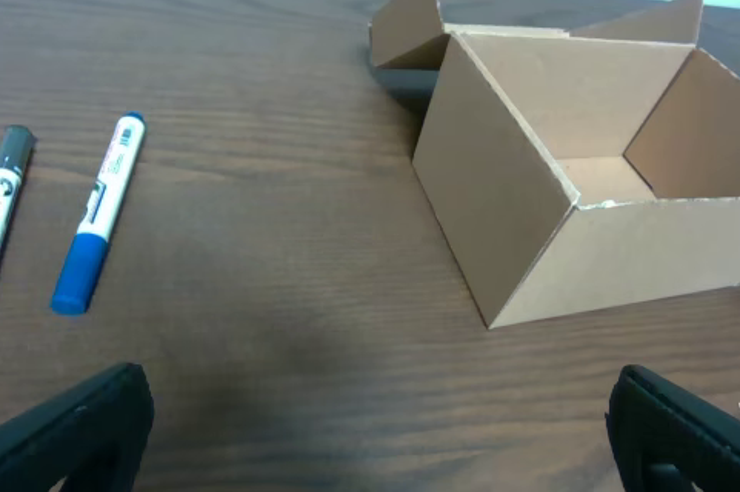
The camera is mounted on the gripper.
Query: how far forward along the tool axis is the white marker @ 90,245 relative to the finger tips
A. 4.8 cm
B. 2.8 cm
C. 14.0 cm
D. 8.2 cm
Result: C. 14.0 cm
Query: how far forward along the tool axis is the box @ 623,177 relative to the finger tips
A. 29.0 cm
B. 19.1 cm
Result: A. 29.0 cm
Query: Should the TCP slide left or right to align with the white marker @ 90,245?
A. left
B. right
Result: A. left
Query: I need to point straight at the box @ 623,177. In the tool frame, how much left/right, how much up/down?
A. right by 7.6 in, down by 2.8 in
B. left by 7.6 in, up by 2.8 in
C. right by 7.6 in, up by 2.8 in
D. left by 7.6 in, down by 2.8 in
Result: A. right by 7.6 in, down by 2.8 in
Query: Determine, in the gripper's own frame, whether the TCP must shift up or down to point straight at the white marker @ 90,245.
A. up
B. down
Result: B. down
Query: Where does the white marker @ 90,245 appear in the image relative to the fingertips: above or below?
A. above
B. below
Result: A. above
